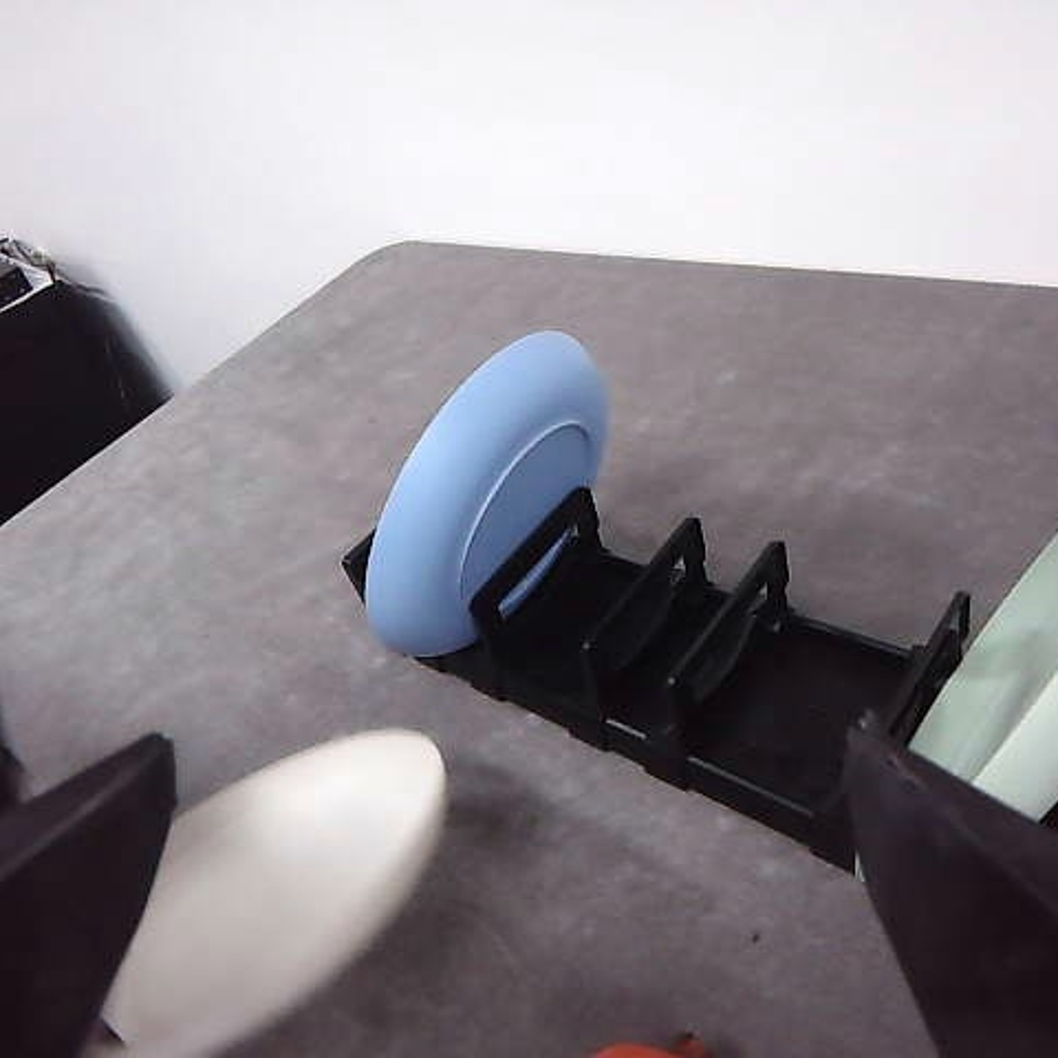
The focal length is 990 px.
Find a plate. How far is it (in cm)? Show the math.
Location: (514, 439)
Endpoints: (377, 632), (585, 353)
Size in pixels = sqrt((585 - 377)^2 + (632 - 353)^2) = 348 px
True size ≈ 18.4 cm
Distance = focal length * true size / size in pixels = 990 * 18.4 / 348 = 52.3 cm
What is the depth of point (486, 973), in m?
0.46
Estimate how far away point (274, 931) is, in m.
0.40
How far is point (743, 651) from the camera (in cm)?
52.8
